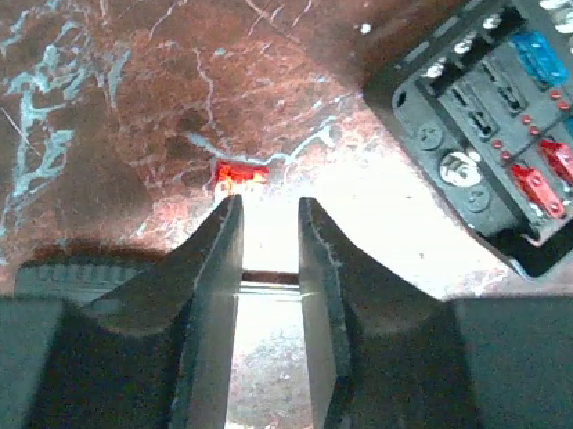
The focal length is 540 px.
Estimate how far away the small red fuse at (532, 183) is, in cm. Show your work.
Real size ≈ 2.0 cm
Opposite edges: (520, 164), (556, 217)
Size in the image = √((556 - 520)² + (217 - 164)²) = 64 px
Distance = focal length × real size / size in the image = 540 × 2.0 / 64 = 16.9 cm
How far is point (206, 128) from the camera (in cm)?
18.9
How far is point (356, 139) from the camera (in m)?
0.197
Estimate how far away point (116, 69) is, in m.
0.182
